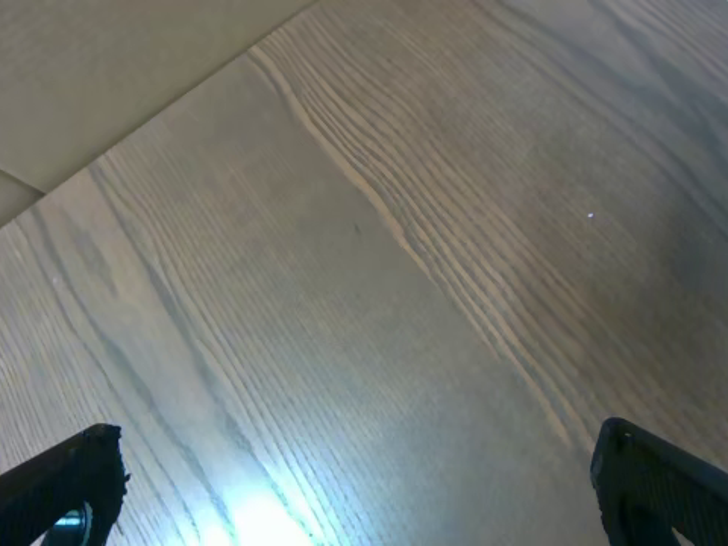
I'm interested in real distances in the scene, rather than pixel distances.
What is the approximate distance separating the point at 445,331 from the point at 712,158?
0.253 metres

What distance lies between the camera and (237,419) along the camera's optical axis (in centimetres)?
38.3

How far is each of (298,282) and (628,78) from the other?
0.331 metres

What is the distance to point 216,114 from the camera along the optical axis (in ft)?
1.525

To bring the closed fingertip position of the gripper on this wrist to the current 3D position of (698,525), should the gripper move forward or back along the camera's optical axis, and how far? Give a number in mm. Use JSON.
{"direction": "back", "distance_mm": 25}

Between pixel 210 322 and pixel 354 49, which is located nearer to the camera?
pixel 210 322

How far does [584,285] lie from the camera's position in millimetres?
380

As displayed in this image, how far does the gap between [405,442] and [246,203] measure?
24.0 centimetres

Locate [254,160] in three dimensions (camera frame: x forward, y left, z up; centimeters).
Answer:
(44.5, 10.0, 10.3)

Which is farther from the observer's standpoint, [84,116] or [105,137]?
[105,137]

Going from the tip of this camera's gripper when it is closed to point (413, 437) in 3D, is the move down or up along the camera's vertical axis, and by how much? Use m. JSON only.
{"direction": "down", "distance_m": 0.087}

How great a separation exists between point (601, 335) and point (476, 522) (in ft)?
0.532

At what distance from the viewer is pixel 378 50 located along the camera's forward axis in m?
0.463

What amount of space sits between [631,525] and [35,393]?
464 millimetres

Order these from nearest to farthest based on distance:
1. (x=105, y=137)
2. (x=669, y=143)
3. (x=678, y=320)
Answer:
(x=678, y=320), (x=669, y=143), (x=105, y=137)

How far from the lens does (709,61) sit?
41.9 cm

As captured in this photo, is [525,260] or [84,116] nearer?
[525,260]

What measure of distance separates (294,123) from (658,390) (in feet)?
1.196

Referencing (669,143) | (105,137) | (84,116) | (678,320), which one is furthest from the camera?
(105,137)

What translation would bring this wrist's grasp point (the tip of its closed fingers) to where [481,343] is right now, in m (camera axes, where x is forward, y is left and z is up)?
(0.282, -0.093, -0.020)

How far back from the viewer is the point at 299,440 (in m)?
0.373

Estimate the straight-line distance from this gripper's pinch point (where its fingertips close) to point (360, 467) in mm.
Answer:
289

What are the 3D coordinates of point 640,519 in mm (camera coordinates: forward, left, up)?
(84, -47, -42)

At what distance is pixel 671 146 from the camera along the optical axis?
0.403 m

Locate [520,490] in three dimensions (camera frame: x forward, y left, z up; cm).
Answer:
(34.7, -11.0, -15.2)

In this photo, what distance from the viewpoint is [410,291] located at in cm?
39.5

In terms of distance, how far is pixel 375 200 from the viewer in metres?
0.421
